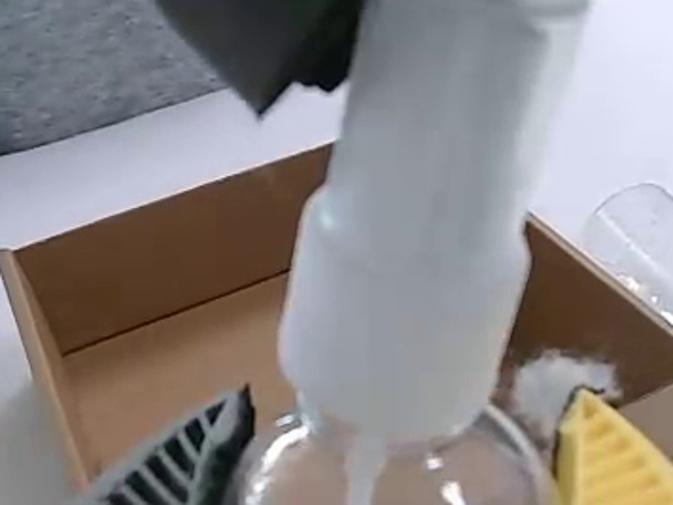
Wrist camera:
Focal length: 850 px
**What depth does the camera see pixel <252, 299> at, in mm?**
roughly 341 millimeters

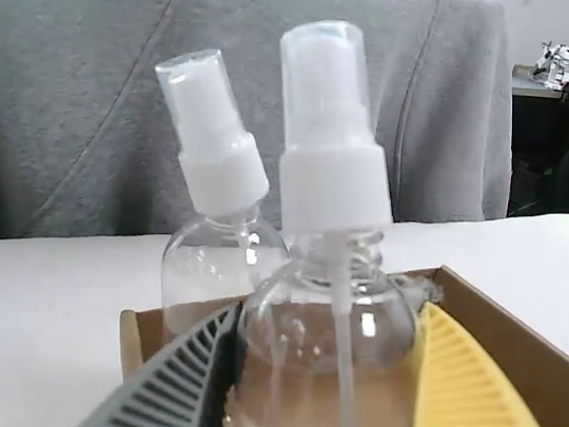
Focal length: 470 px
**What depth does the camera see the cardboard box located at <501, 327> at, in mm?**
roughly 237 millimeters

